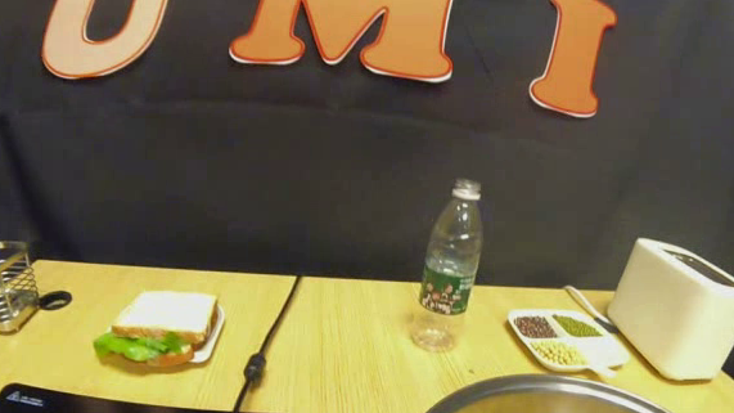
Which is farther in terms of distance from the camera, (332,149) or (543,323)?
(332,149)

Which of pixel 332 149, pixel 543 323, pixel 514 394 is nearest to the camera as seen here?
pixel 514 394

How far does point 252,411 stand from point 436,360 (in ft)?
0.78

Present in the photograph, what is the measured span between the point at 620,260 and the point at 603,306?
0.17 meters

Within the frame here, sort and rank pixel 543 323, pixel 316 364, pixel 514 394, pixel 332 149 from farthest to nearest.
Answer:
pixel 332 149, pixel 543 323, pixel 316 364, pixel 514 394

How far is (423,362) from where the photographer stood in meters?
0.46

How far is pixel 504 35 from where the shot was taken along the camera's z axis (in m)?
0.64

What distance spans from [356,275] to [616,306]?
0.47m

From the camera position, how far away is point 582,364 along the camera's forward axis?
0.44 metres

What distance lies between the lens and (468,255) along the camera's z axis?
469 millimetres

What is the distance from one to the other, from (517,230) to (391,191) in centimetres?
25.5

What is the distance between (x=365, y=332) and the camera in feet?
1.72

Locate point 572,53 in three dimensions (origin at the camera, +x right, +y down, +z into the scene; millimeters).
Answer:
(366, -345, 656)

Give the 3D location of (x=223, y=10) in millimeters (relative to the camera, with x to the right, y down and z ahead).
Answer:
(-247, -384, 596)

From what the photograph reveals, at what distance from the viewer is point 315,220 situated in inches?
27.64

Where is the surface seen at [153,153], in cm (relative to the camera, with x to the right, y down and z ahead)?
(-37.3, -11.9, 65.1)

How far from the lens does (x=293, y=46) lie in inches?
24.41

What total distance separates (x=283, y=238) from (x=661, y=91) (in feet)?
2.76

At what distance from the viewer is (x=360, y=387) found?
1.318ft

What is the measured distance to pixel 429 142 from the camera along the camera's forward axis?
675mm

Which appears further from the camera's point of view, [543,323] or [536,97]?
[536,97]

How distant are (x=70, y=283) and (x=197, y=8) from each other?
55.2 cm

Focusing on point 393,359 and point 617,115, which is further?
point 617,115
